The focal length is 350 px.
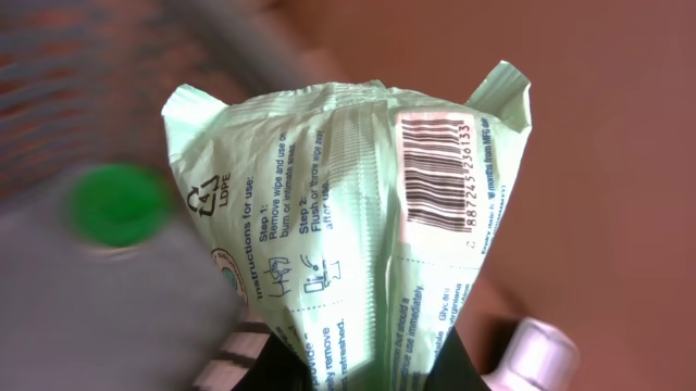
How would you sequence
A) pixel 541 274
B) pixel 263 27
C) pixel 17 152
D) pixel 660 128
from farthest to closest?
pixel 541 274 → pixel 263 27 → pixel 660 128 → pixel 17 152

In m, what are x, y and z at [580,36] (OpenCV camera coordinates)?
(0.261, -0.182, 0.395)

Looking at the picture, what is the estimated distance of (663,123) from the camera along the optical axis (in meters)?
0.384

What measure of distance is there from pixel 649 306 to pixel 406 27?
0.546 m

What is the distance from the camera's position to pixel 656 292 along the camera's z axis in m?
0.496

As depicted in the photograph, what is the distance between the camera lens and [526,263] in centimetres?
61.4

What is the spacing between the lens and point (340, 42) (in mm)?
606

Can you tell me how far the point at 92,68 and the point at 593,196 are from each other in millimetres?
627

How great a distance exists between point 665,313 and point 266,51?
0.687 metres

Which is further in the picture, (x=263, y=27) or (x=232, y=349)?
(x=263, y=27)

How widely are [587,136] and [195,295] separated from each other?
494 millimetres

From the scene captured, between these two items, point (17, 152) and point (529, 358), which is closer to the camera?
point (17, 152)

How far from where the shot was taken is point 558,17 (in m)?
0.400

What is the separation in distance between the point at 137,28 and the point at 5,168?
21.0 centimetres

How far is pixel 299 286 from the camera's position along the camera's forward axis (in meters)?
0.066

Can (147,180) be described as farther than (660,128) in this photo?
No

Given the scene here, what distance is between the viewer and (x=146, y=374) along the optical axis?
30.8 cm

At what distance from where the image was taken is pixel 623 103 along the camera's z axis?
39.7 cm

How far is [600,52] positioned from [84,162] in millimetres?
551

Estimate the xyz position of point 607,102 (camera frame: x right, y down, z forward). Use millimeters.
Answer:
(299, -110, 406)

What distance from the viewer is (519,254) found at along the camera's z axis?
24.24 inches

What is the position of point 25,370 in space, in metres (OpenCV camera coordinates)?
(-0.251, 0.135, 0.271)

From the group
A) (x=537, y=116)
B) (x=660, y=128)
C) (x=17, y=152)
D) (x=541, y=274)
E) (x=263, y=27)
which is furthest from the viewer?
(x=541, y=274)
